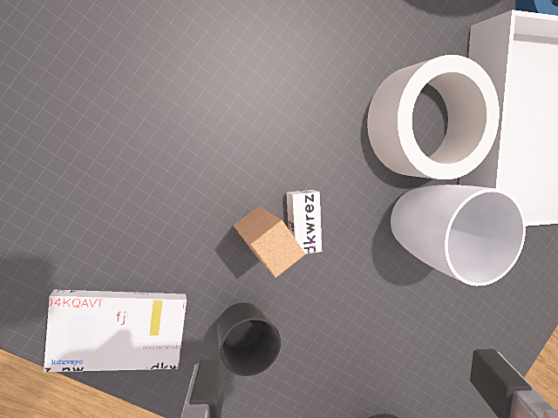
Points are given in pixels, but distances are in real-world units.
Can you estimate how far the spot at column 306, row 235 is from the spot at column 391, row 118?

12.1 centimeters

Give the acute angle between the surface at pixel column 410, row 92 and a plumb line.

90 degrees

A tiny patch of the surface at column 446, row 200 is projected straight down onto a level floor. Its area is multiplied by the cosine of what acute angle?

89 degrees

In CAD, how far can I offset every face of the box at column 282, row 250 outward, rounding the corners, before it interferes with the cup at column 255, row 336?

4.3 centimeters

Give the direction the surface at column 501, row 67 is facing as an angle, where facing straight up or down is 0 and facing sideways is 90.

90 degrees

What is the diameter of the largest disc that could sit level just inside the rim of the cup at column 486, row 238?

7.4 centimeters

